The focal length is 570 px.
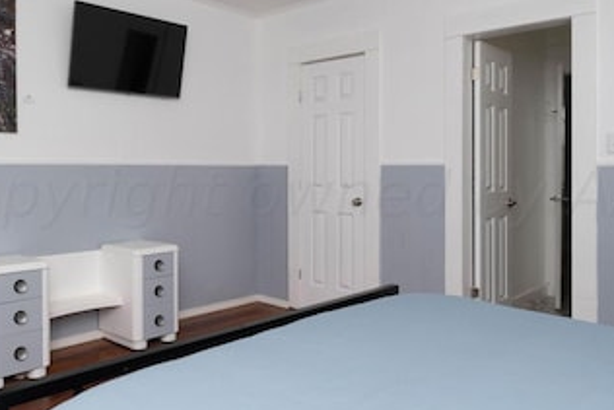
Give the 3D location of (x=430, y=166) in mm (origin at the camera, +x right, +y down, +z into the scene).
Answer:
(785, -263, 4087)

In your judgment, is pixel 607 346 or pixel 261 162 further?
pixel 261 162

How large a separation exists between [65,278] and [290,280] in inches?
76.6

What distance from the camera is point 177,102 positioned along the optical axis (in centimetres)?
427

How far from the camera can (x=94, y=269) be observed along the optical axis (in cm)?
366

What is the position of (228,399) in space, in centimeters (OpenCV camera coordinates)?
(-17, 40, 117)

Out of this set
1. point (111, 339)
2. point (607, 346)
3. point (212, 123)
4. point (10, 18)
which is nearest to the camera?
point (607, 346)

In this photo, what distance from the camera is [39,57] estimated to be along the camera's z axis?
3305 millimetres

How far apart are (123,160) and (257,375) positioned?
2896 mm

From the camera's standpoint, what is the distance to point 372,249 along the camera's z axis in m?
4.37

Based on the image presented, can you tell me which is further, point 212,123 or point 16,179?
point 212,123

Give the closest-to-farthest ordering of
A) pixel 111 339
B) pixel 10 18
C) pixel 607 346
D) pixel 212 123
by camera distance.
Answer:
pixel 607 346 → pixel 10 18 → pixel 111 339 → pixel 212 123

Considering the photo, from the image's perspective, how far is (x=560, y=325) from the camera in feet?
6.49

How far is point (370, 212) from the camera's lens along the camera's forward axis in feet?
14.3

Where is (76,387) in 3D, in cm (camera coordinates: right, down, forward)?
(-53, 42, 126)

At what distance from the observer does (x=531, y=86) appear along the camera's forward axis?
497 cm

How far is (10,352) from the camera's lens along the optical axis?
279 cm

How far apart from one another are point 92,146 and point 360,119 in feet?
6.46

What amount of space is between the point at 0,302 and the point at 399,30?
10.3ft

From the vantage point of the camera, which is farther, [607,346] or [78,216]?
[78,216]

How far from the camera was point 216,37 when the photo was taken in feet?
15.0

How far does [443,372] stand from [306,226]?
331cm

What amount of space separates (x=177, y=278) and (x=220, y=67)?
1778mm
